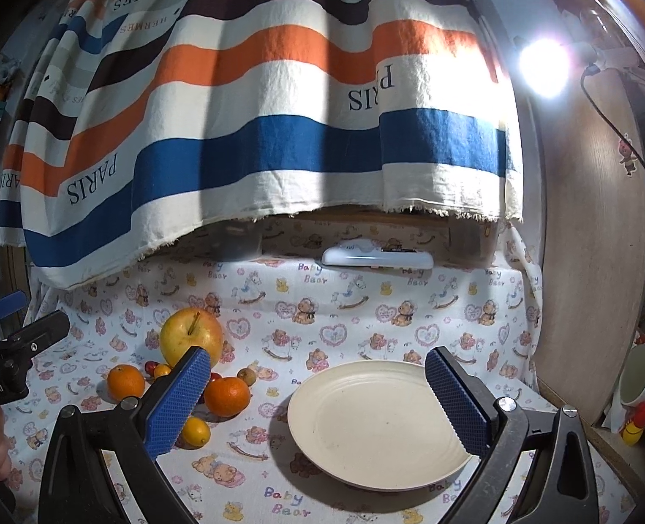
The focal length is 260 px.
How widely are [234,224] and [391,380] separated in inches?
11.20

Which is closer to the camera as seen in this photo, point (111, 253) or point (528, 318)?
point (111, 253)

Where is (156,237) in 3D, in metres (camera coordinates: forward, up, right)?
(0.221, 0.026, -0.166)

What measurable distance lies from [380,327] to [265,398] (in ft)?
0.570

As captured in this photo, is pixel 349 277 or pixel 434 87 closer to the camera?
pixel 434 87

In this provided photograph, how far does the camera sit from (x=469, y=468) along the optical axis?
5.79 inches

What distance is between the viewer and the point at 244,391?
0.229 m

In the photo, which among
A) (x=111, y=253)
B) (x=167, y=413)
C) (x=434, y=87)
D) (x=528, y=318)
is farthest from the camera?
(x=528, y=318)

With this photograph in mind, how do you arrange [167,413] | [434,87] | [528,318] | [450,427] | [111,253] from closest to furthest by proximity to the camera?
[167,413] → [450,427] → [434,87] → [111,253] → [528,318]

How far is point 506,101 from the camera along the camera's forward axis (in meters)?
0.220

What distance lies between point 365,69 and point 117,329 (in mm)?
576

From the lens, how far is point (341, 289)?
32.2 centimetres

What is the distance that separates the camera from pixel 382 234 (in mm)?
436

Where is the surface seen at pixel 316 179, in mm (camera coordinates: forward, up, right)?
(297, 98, -7)

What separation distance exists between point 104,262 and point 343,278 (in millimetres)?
330

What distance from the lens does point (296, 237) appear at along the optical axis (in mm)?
427

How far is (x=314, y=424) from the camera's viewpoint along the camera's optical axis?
22.1 centimetres

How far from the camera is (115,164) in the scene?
26.0 centimetres

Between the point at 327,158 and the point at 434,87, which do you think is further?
the point at 327,158

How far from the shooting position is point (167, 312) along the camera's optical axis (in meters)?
0.341

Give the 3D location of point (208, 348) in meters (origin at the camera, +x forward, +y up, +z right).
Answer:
(0.276, -0.103, -0.137)

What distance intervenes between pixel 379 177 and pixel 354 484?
34.1 centimetres

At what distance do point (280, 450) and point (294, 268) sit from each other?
0.211 metres
